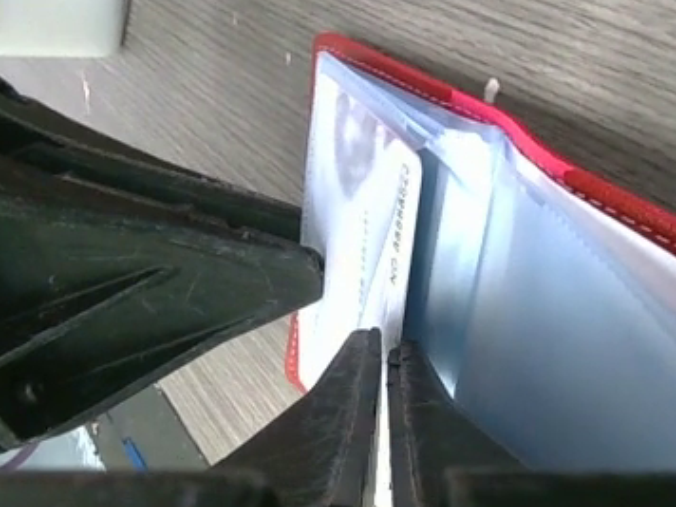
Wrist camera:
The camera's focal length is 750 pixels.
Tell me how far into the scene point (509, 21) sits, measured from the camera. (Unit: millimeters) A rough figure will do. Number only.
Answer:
139
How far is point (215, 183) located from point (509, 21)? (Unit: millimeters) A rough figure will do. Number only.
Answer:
83
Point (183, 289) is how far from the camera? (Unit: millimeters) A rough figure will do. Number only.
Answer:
171
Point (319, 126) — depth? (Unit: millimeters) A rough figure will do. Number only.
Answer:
174
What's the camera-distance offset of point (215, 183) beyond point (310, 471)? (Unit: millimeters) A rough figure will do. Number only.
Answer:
106
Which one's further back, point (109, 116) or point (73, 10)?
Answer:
point (109, 116)
